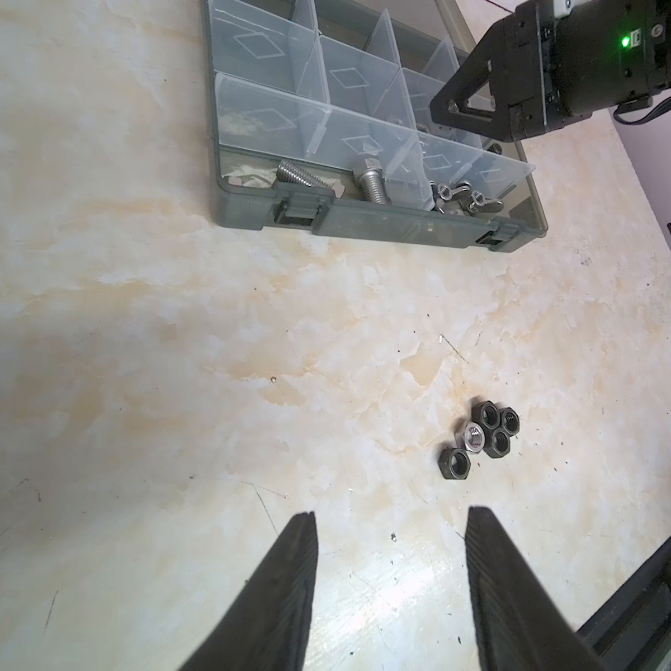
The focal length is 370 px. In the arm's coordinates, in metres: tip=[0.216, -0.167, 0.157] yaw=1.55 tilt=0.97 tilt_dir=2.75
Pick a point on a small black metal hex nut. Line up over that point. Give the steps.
Small black metal hex nut: at (456, 464)
Where the gripper would land: (264, 516)
Offset right in the image: about 0.138 m
Offset up in the image: about 0.030 m
Image right, in the arm's axes = (cos(yaw), sin(yaw)) = (cos(1.55), sin(1.55)) = (0.021, 1.000)
Image up, in the arm's axes = (-sin(yaw), cos(yaw)) = (-1.000, 0.021)
Move = offset right * image right + offset up * image up = 0.138 * (0.021, 1.000) + 0.030 * (-1.000, 0.021) = (-0.027, 0.139) m
Target = tip + move = (0.216, -0.167) + (-0.027, 0.139) = (0.189, -0.028) m
Distance to move = sqrt((-0.027)^2 + 0.139^2) = 0.142 m
Already lined up (within 0.02 m)? 0.142 >= 0.02, so no
